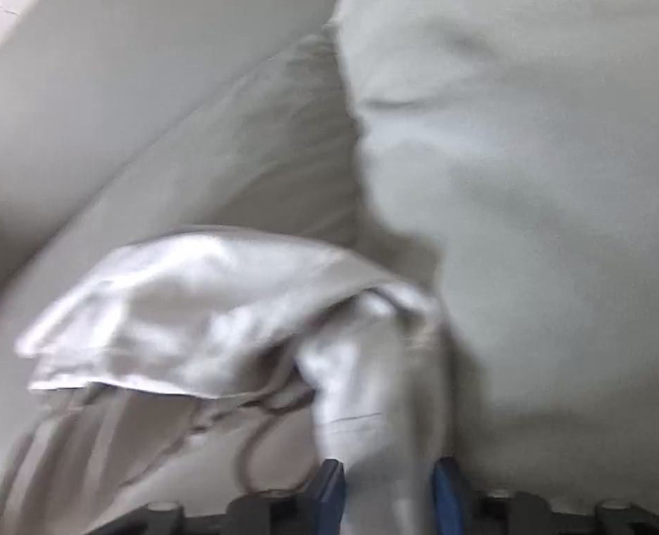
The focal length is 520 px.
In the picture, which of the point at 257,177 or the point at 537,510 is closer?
the point at 537,510

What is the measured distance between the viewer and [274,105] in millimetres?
386

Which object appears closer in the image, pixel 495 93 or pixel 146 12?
pixel 495 93

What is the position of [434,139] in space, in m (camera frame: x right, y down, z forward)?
(0.034, -0.043, 0.167)

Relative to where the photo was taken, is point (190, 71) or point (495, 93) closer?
point (495, 93)

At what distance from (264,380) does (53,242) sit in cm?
54.3

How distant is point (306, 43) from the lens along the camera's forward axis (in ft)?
1.39

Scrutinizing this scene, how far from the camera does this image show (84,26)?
1.526 feet

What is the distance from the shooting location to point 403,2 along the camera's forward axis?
23.2 centimetres

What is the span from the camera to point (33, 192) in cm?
59.3

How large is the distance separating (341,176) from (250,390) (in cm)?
15.7

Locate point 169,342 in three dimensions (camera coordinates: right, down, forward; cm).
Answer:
(-6.3, 2.7, 19.6)

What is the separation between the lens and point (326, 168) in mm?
312

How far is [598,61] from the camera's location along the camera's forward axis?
0.12 metres

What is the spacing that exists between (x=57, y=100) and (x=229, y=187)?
322 mm

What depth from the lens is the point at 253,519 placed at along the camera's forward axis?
80 millimetres

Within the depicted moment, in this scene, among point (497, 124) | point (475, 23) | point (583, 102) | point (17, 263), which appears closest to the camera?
point (583, 102)

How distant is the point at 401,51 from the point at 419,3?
3.0 cm

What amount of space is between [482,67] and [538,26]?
0.02 metres

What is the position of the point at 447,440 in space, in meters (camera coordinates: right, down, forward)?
(0.029, 0.043, 0.121)

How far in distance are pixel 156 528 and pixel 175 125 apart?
1.609ft

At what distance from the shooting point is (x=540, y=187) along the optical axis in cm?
12.3

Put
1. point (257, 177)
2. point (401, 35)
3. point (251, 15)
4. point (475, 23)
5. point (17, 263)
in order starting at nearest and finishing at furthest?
point (475, 23), point (401, 35), point (257, 177), point (251, 15), point (17, 263)
